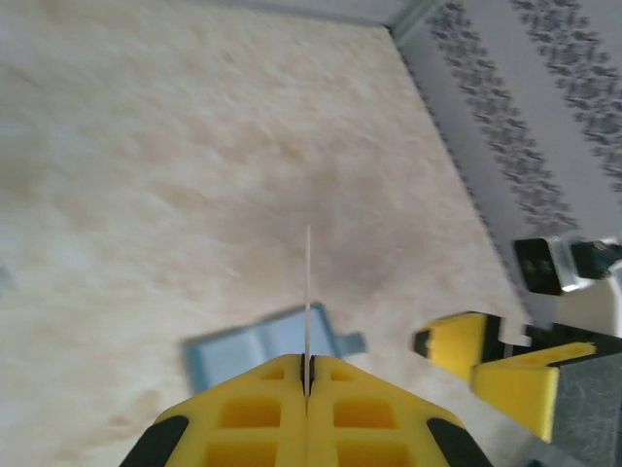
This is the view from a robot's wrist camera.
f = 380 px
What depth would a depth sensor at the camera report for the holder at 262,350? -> 36.5 cm
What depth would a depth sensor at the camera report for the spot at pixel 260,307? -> 38.6 cm
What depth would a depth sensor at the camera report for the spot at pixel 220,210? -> 39.9 cm
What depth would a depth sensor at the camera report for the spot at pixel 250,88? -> 47.9 cm
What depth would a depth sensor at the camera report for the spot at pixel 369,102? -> 60.4 cm
